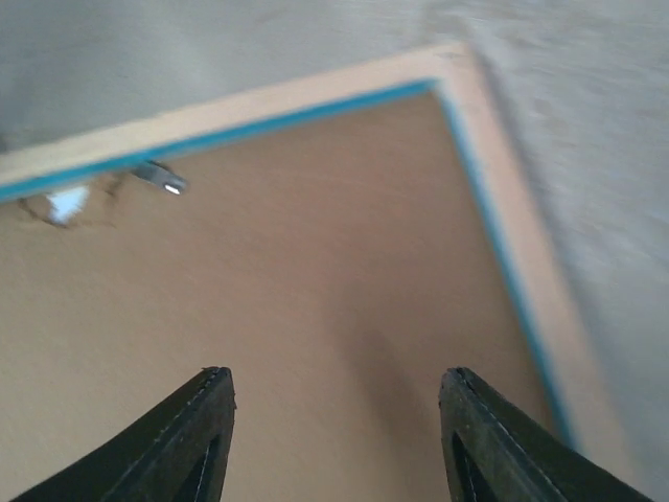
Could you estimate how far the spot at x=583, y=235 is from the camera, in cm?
About 15.6 centimeters from the camera.
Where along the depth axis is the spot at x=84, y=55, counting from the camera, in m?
0.197 meters or so.
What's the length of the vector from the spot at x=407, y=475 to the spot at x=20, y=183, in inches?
Approximately 7.9 inches.
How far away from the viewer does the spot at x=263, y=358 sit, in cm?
Approximately 15.3 centimeters.
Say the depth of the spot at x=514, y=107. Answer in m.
0.172 meters from the camera.
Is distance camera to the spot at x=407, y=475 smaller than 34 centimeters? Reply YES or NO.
YES
